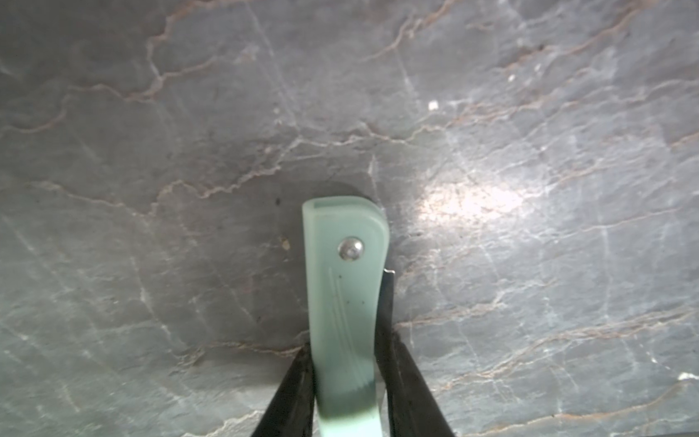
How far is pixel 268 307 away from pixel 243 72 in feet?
0.207

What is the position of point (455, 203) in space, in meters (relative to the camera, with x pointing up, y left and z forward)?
(0.004, -0.029, 0.077)

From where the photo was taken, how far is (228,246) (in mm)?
80

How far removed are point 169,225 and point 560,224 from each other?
110 mm

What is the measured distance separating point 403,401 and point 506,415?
6.8 centimetres

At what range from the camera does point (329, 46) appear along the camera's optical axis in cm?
6.1

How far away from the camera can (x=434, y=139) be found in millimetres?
70

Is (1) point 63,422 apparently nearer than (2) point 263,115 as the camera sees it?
No

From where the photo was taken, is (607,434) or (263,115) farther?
(607,434)

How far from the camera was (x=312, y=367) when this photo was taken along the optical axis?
0.297 feet

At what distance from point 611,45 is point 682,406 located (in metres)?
0.140

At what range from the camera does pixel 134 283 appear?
0.276ft

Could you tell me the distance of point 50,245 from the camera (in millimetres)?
78

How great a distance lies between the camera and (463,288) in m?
0.088

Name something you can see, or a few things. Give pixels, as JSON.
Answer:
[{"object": "mint-teal fruit knife", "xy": [344, 287]}]

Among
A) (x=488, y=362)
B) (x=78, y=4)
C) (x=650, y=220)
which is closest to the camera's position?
(x=78, y=4)

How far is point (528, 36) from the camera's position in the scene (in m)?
0.061

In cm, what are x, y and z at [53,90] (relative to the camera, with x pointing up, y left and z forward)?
(2.7, 6.8, 6.3)
